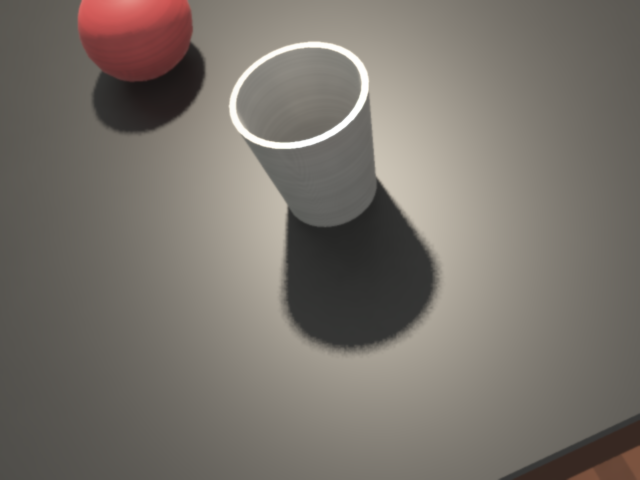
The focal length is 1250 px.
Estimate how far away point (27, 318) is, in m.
0.691
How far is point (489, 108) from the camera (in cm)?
70.7
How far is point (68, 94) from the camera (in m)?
0.794
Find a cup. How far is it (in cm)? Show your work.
Location: (304, 111)
Endpoints: (271, 53), (369, 203)
Size in the image = √((369 - 271)² + (203 - 53)²) = 179 px
True size ≈ 9.7 cm
Depth = focal length · true size / size in the image = 1250 · 9.7 / 179 = 67.7 cm
